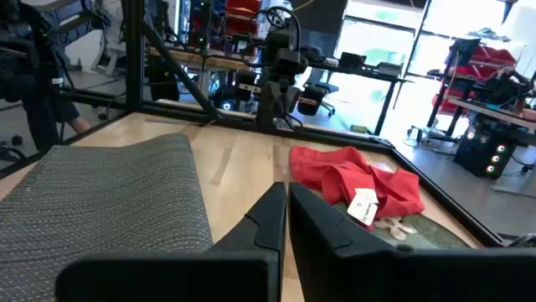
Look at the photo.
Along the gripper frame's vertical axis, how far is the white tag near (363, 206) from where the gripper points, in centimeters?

down 16.4 cm

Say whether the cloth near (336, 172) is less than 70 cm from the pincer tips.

yes

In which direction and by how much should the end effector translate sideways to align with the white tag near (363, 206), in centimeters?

right 13.3 cm

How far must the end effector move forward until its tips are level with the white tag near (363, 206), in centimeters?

approximately 25.6 cm

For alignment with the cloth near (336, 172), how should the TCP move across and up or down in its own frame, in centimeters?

right 10.7 cm, down 14.3 cm

